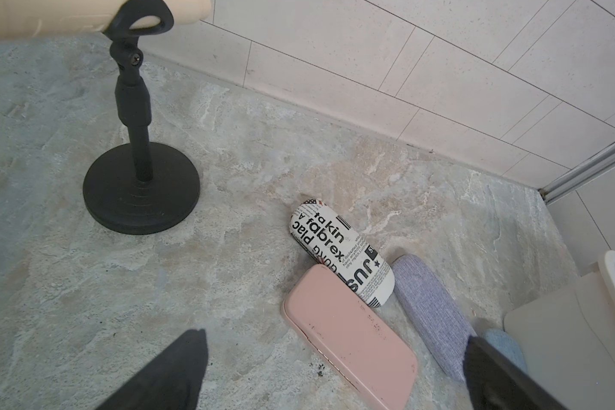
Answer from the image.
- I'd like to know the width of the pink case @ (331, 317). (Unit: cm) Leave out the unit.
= 6.9
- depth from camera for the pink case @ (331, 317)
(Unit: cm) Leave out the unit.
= 31.3
